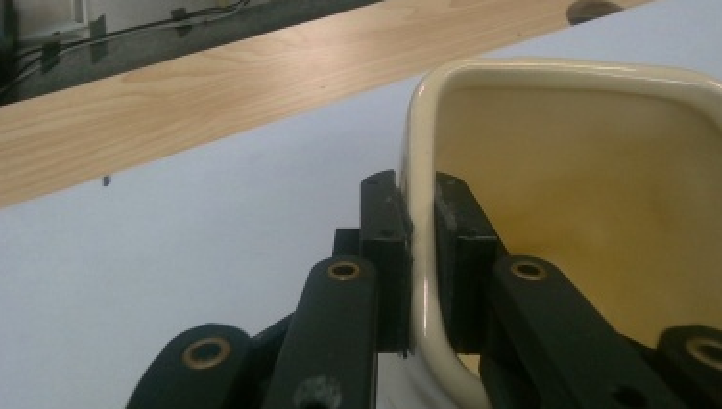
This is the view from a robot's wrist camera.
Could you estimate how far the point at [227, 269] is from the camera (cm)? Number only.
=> 19.1
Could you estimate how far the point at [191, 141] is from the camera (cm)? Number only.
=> 25.6
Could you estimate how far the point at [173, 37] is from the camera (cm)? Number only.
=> 132.8
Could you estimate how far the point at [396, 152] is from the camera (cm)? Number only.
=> 22.3
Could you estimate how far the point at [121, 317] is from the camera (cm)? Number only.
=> 18.1
